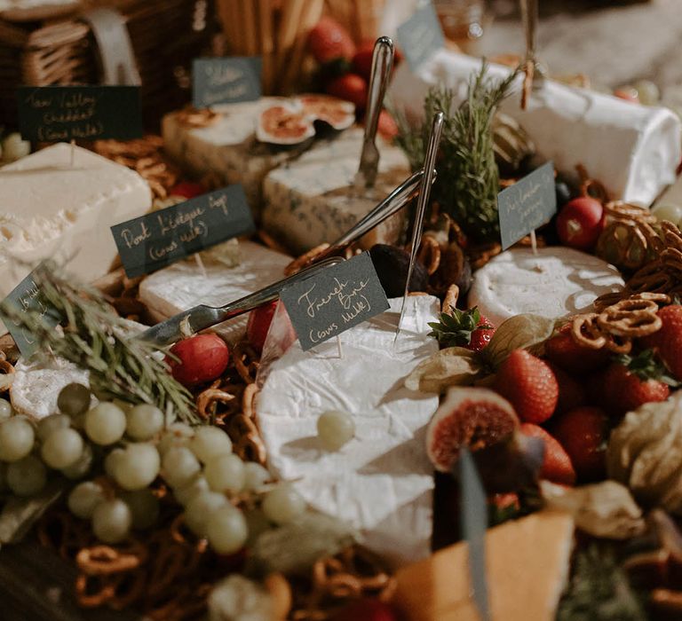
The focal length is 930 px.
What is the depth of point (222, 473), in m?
0.507
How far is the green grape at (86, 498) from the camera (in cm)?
51.0
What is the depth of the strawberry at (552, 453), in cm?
52.8
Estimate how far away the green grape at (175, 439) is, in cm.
52.7
